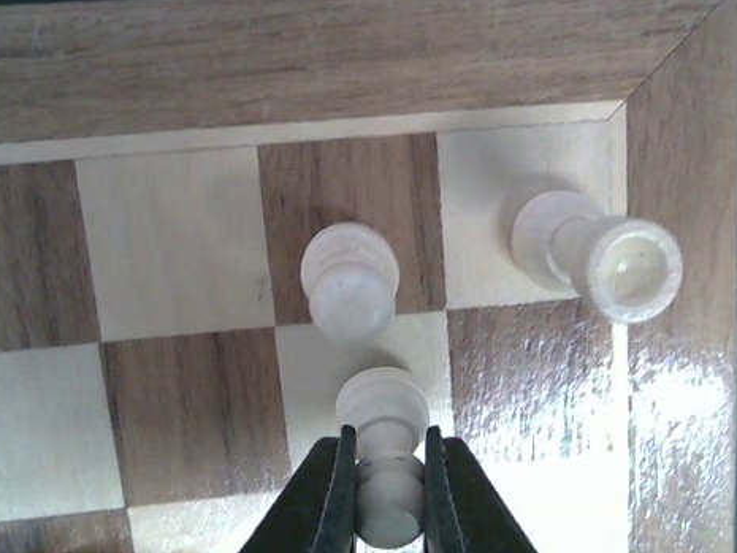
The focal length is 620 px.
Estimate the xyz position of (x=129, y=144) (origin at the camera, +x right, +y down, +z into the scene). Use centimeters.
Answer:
(-3.8, -2.1, 10.0)

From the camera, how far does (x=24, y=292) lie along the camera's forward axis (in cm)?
10.4

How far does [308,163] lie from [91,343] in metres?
0.047

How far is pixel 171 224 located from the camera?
103 millimetres

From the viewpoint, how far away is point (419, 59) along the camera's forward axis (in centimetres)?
10.0

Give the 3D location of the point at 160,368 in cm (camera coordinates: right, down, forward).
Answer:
(-3.5, 1.6, 10.8)

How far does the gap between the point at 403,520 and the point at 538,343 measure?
4.4 cm

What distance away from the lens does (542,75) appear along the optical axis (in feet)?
0.331

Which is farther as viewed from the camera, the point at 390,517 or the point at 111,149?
the point at 111,149

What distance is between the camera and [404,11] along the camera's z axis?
0.098 metres

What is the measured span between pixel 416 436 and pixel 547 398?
1.18 inches

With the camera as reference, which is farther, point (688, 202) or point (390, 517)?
point (688, 202)

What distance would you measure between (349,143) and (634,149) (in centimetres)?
4.9

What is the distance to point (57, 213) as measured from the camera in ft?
0.334

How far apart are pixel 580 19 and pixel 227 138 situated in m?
0.061

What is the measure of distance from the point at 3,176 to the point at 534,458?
10.3cm

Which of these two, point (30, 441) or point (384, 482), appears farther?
point (30, 441)

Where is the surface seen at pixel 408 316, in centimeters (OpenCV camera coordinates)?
(0.7, 0.7, 10.8)

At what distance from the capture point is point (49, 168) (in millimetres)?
100

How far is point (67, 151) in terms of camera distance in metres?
0.100

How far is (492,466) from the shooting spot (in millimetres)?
115
